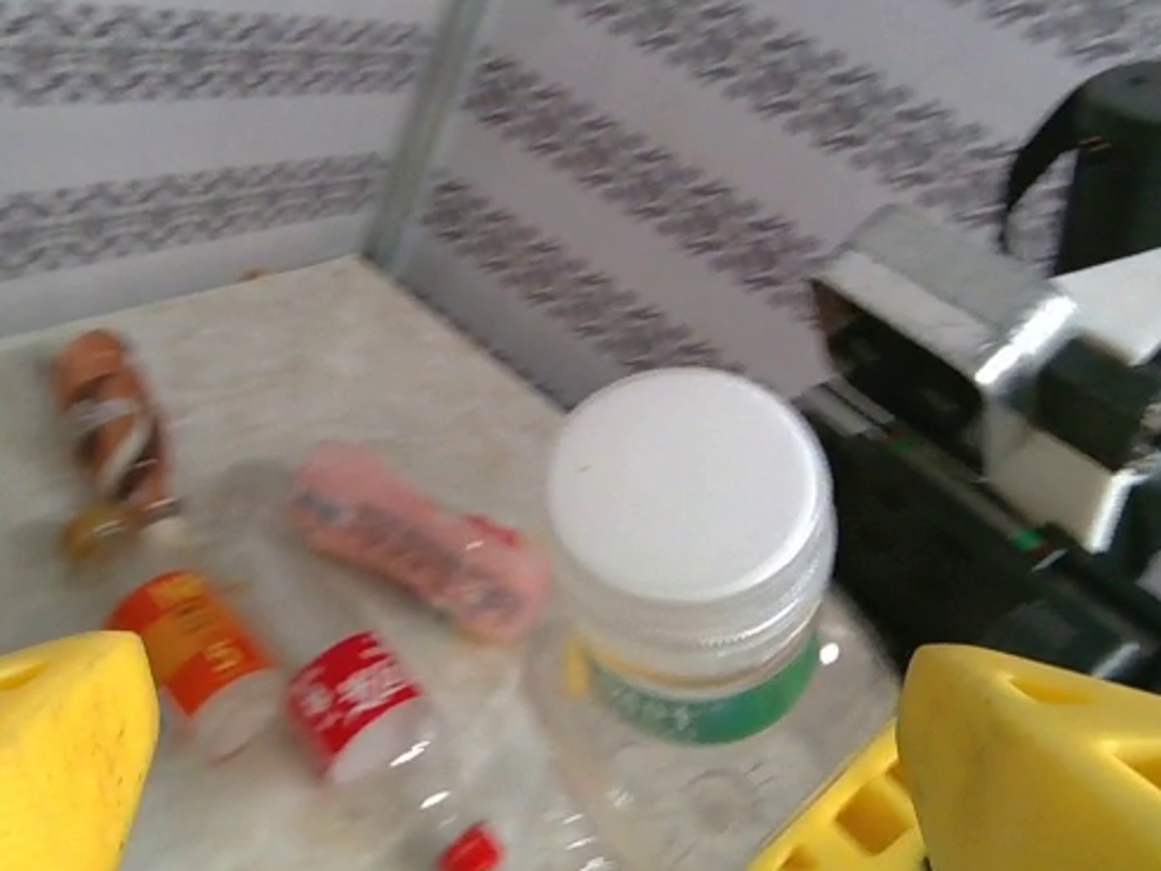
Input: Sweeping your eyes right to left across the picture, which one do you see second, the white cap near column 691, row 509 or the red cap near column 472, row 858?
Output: the red cap
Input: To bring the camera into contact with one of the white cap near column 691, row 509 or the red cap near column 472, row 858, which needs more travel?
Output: the red cap
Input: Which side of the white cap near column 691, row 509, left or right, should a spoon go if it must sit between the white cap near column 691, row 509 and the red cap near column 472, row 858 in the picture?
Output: left
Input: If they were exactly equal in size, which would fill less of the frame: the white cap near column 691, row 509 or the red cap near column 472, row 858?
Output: the red cap
